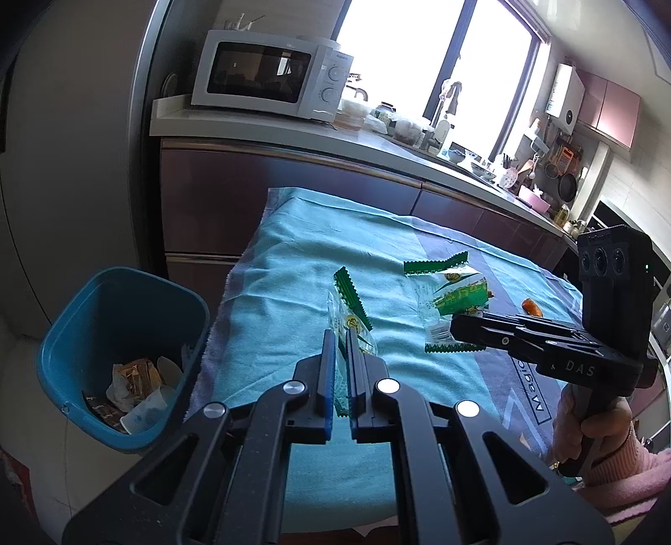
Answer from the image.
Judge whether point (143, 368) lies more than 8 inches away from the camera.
Yes
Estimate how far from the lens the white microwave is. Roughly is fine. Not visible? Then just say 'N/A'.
Approximately 21 inches
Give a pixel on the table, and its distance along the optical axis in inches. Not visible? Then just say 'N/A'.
(285, 260), 11 inches
